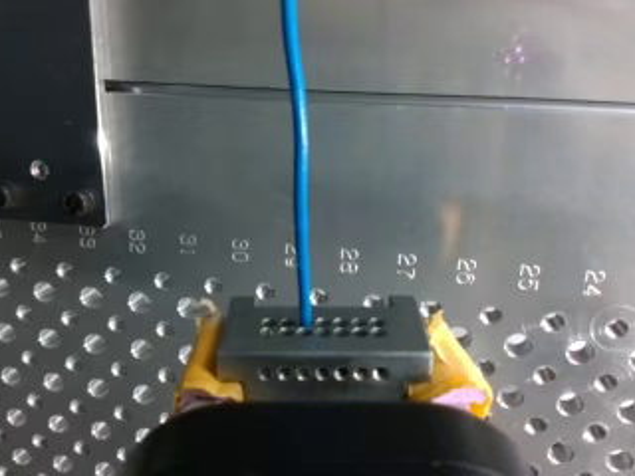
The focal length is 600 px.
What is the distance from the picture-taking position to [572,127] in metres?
0.18

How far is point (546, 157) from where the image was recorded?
0.19m

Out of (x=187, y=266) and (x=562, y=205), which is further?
(x=187, y=266)

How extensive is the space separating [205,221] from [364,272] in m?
0.06

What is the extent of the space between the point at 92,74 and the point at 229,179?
57mm

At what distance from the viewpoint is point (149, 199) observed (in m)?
0.22

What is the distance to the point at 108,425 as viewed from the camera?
24.8 centimetres

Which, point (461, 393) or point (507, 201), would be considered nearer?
point (461, 393)

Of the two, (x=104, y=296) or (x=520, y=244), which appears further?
(x=104, y=296)

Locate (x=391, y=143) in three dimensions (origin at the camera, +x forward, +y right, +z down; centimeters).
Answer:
(19.5, 2.4, -3.1)

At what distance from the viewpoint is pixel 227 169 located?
208 mm

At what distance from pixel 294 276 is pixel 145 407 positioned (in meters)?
0.09

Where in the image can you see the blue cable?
(300, 149)

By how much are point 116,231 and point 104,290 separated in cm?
2.5

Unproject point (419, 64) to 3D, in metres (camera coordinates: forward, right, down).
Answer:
(0.187, 0.032, -0.054)

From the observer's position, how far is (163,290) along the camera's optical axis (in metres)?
0.23

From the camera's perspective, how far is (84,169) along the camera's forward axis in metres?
0.21

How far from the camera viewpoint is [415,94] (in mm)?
190
